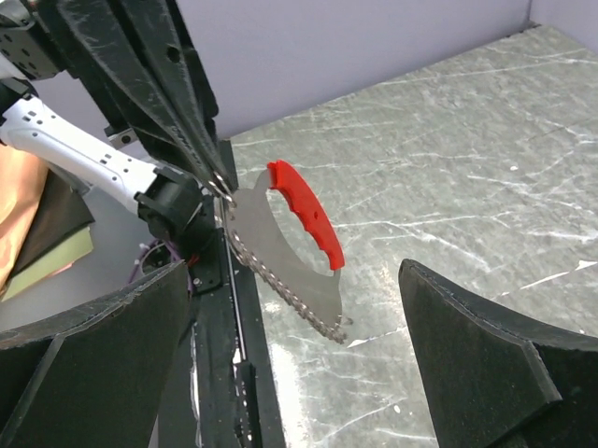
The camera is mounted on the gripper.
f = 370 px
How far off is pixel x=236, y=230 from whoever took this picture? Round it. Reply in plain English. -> Pixel x=236, y=230 sits about 21 cm away.
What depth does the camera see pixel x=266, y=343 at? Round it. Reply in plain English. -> Somewhere near 50 cm.
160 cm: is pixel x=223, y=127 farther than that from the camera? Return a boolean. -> False
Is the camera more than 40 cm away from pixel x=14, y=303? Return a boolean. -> True
